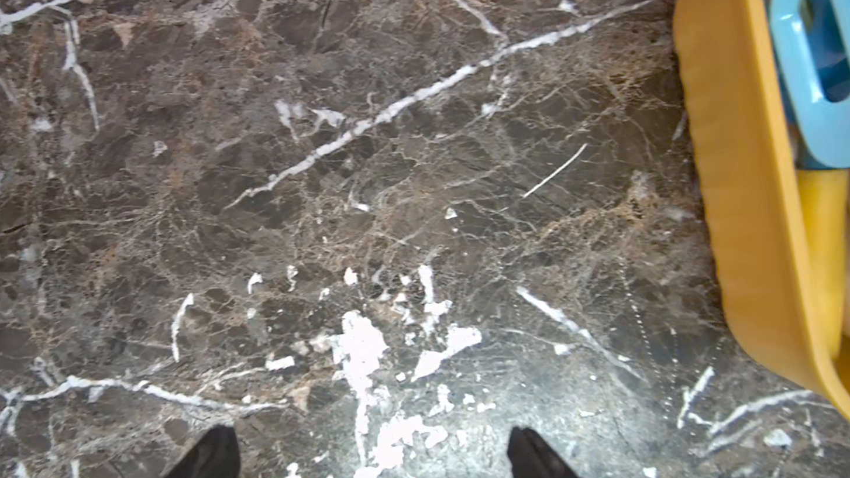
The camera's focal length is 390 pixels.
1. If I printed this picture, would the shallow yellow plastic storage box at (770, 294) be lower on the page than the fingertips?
No.
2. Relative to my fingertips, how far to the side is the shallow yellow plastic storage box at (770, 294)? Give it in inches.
Right 7.0 in.
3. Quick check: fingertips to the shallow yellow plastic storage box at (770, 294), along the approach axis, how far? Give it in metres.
0.080 m.
